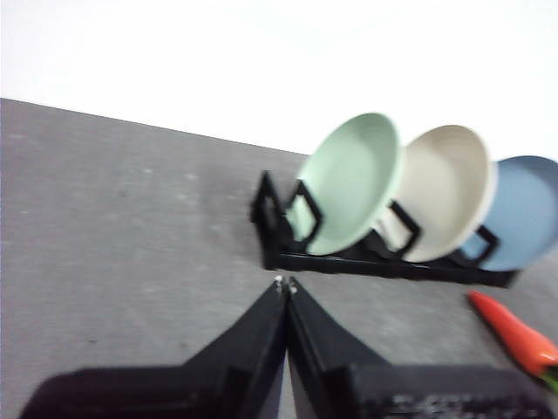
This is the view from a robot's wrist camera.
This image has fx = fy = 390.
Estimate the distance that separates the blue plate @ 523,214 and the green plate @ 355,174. 287 millimetres.
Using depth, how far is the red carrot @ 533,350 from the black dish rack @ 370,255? 215 millimetres.
